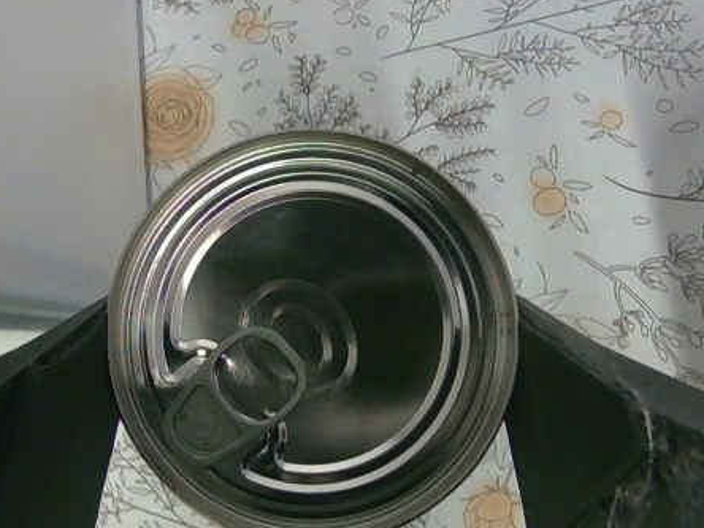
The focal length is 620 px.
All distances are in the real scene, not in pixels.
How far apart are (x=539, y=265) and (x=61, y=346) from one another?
183mm

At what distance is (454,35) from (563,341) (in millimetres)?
179

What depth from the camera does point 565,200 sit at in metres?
0.25

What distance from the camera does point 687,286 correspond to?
0.794 ft

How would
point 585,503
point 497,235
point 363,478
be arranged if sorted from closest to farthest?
point 585,503 → point 363,478 → point 497,235

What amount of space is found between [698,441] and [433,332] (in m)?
0.06

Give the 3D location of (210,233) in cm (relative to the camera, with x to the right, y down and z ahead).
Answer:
(-2.9, -0.6, 12.7)

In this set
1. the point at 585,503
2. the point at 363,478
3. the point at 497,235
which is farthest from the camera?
the point at 497,235

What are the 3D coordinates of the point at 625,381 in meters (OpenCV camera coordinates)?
(0.040, 0.017, 0.094)

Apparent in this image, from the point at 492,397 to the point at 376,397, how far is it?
0.075 ft

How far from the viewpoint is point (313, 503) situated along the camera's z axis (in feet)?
0.41

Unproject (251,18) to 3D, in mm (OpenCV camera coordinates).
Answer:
(-43, -104, 255)

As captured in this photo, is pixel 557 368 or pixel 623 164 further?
pixel 623 164

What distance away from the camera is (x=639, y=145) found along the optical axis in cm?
24.9

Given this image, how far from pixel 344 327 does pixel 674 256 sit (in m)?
0.17

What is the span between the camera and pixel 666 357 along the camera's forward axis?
23.8cm

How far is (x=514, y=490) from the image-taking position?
0.760 feet

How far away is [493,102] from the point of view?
25.1cm

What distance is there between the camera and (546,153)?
0.815ft

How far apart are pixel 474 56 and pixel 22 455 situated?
0.22 metres

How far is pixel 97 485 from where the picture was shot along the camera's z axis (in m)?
0.12

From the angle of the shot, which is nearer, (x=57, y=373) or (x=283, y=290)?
(x=57, y=373)

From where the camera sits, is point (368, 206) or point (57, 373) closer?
point (57, 373)
